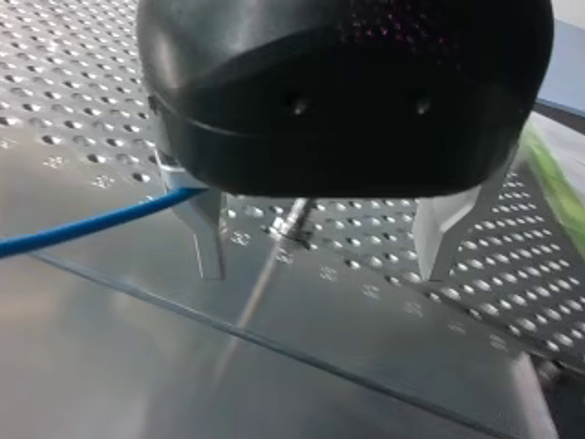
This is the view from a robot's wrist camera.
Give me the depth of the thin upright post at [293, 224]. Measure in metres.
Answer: Estimated at 0.246 m.
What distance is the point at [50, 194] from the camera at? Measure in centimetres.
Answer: Around 20.3 cm.
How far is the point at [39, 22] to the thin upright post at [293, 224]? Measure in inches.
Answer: My estimate is 8.5 in.
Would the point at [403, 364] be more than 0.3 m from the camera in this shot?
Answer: No.
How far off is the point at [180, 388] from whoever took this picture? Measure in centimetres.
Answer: Looks like 15.3 cm.
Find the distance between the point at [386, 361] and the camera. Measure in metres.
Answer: 0.199 m or so.
